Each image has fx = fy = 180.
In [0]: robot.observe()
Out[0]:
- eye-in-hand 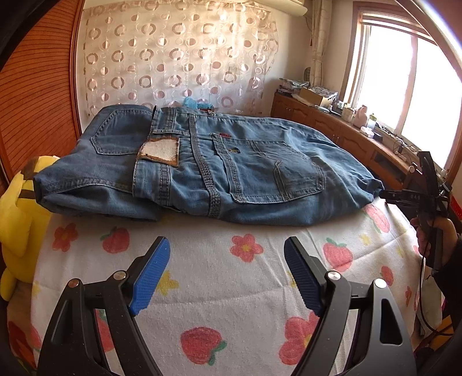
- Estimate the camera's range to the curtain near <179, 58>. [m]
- Roughly 1.41 meters
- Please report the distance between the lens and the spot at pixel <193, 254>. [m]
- Roughly 0.16 meters
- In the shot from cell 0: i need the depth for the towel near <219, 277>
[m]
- Roughly 0.15 meters
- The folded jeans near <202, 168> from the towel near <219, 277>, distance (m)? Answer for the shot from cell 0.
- Roughly 0.12 meters
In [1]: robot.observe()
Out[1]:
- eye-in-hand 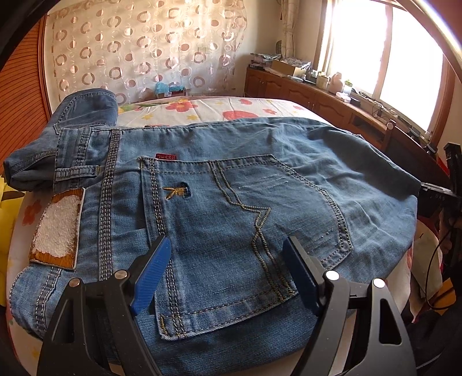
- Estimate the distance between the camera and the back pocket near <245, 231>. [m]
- Roughly 0.12 meters
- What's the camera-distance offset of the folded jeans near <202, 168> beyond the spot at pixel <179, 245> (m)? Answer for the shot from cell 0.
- Roughly 0.04 meters
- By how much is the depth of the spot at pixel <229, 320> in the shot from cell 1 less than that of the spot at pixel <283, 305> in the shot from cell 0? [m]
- 0.05 meters
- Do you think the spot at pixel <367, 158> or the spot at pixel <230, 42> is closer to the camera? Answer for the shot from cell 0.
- The spot at pixel <367, 158>
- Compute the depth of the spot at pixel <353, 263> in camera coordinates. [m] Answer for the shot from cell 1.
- Roughly 0.10 meters
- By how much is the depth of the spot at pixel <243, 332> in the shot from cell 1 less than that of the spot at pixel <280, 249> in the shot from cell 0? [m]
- 0.10 meters
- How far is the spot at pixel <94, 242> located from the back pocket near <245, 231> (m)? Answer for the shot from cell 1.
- Roughly 0.11 meters
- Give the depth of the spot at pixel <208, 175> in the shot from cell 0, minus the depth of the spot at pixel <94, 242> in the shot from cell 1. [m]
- 0.11 meters
